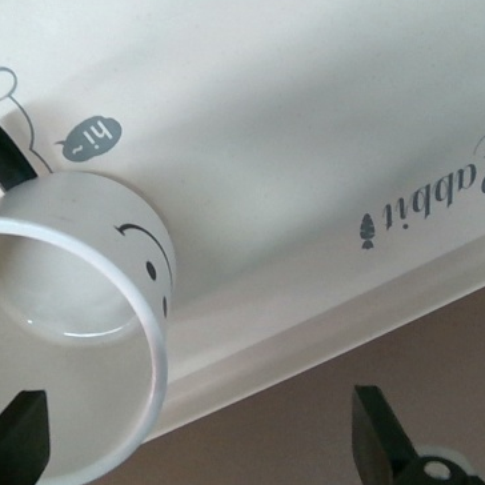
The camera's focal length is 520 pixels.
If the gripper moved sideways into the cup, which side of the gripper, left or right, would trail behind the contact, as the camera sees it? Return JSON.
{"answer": "right"}

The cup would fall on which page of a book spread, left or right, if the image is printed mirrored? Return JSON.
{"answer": "right"}

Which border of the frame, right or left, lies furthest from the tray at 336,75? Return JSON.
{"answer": "left"}

